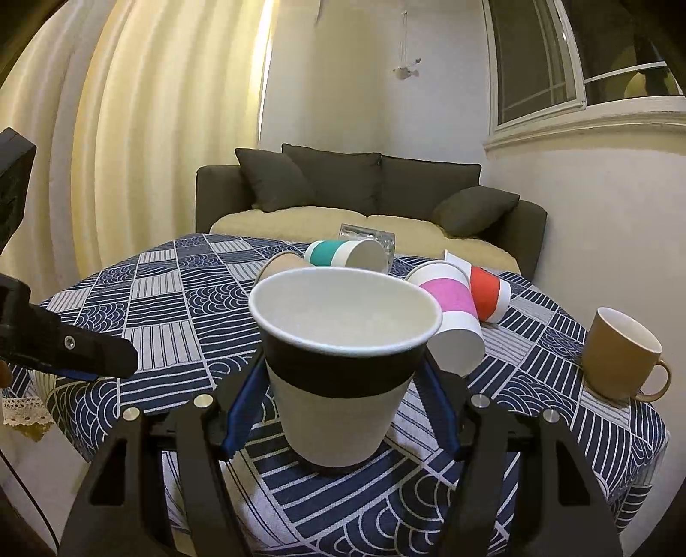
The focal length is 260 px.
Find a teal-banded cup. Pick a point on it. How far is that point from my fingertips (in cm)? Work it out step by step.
Where the fingertips would meet: at (341, 357), depth ≈ 12.9 cm
Teal-banded cup: at (358, 254), depth ≈ 28.7 cm
Forward = object depth - fingertip depth = 28.7 - 12.9 = 15.8 cm
Right of the fingertips ≈ 2.0 cm
Down from the fingertips ≈ -7.0 cm
Total distance = √(forward² + right² + down²) = √(15.8² + 2.0² + (-7.0)²) = 17.4 cm
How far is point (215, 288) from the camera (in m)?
0.31
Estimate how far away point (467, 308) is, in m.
0.18
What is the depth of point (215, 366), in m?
0.18
